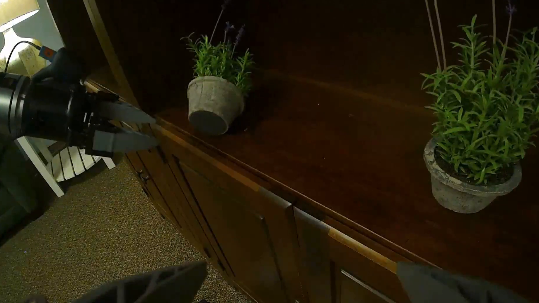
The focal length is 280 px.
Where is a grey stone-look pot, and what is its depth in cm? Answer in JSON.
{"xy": [216, 99], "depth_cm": 43.9}
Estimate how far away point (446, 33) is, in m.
0.386
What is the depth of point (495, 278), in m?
0.250
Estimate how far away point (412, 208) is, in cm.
32.6
